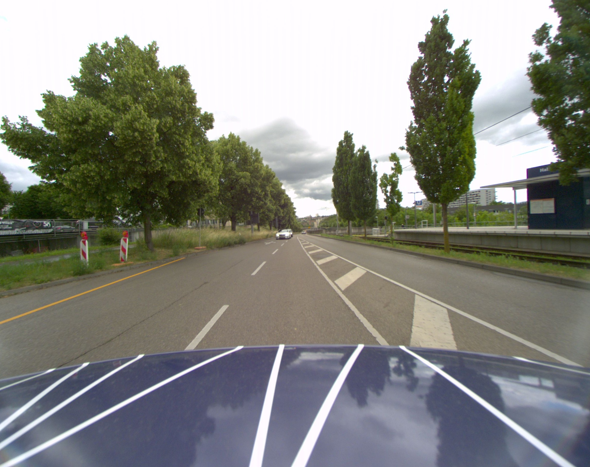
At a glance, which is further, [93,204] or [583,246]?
[583,246]

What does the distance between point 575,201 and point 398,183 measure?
8.36 m

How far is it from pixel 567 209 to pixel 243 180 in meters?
22.1

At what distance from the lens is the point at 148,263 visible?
10577 millimetres

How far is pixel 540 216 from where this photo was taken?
47.6ft

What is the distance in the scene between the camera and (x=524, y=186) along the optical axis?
51.0 feet

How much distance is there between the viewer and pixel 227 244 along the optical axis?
17.9 meters

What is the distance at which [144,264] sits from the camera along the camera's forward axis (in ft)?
33.8

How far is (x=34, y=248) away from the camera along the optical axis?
63.8ft

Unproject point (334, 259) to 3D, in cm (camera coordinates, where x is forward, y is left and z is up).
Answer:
(1210, -195, -129)

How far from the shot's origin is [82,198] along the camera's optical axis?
10091 mm

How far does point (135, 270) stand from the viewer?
9.52m

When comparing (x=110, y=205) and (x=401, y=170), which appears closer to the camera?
(x=110, y=205)

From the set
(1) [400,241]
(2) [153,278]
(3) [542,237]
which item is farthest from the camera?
(1) [400,241]

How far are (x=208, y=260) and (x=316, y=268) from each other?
6202 millimetres

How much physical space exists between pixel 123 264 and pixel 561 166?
14643 mm

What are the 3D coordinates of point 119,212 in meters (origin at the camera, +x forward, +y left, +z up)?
(11.78, 9.26, 1.12)

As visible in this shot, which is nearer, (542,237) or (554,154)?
(554,154)

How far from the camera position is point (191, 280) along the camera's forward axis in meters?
7.72

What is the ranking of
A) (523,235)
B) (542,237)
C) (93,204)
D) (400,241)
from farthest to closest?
(400,241) → (523,235) → (542,237) → (93,204)

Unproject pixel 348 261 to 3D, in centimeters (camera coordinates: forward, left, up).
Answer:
(1129, -248, -130)

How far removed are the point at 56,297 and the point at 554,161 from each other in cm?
1342

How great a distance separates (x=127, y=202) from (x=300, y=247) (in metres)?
12.1
